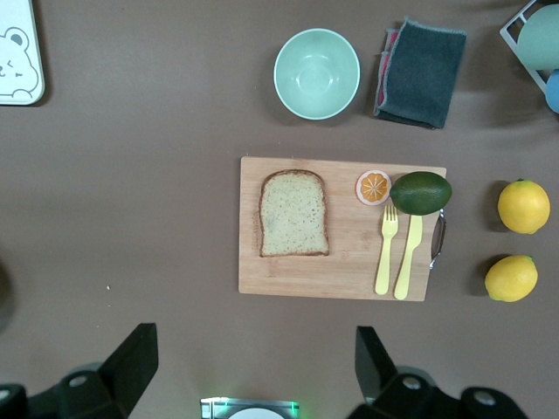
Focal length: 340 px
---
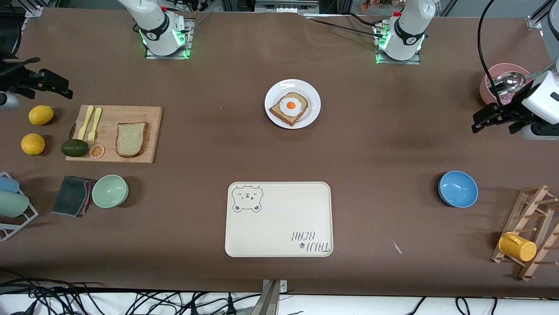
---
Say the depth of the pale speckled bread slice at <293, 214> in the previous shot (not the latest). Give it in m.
Looks like 0.559 m.

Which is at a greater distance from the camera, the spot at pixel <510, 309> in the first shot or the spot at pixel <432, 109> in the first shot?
That's the spot at pixel <510, 309> in the first shot.

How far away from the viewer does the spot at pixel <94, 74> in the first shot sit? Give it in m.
It's about 0.523 m away.

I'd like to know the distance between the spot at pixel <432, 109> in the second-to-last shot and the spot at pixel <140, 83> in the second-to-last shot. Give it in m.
I get 0.451 m.

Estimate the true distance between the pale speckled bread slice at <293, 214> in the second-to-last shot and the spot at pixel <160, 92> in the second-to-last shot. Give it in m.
Just about 0.286 m.

